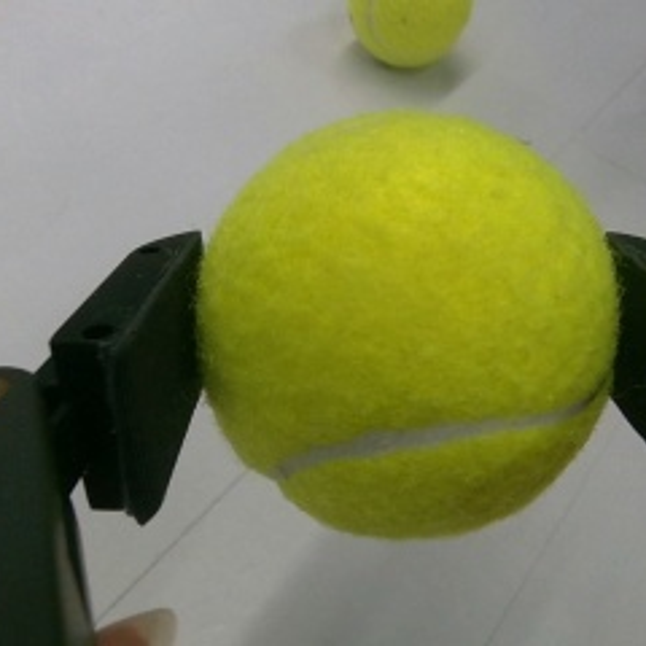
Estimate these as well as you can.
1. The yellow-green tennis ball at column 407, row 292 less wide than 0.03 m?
nope
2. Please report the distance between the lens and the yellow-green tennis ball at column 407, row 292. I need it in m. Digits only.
0.077
